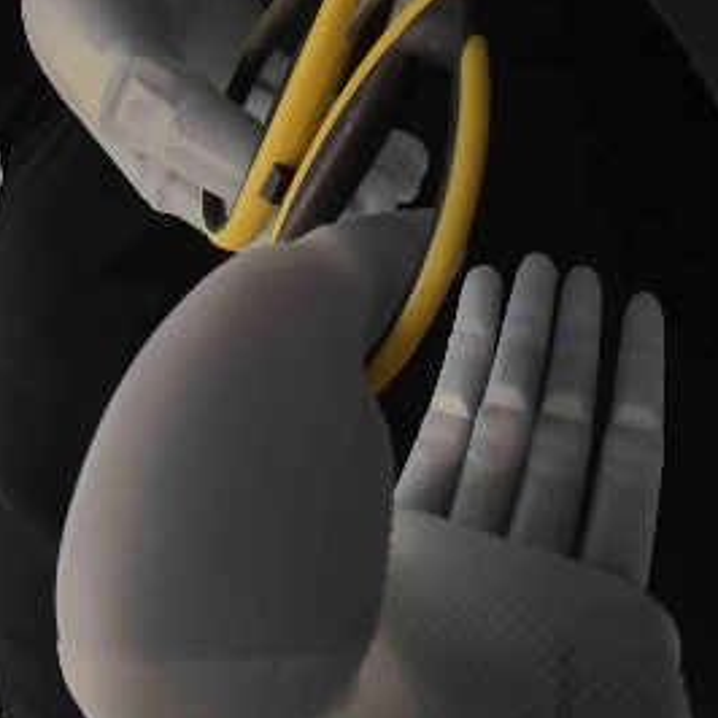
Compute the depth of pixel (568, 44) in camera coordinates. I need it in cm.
41.3 centimeters

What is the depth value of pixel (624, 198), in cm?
36.9 centimeters

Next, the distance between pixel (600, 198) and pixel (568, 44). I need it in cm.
21.8 centimeters

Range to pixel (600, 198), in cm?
37.8 centimeters

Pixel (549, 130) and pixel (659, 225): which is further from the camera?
Pixel (549, 130)

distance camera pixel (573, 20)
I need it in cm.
41.6 centimeters

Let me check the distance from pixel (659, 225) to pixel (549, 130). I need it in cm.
17.5 centimeters

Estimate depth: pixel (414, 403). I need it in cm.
41.1 centimeters

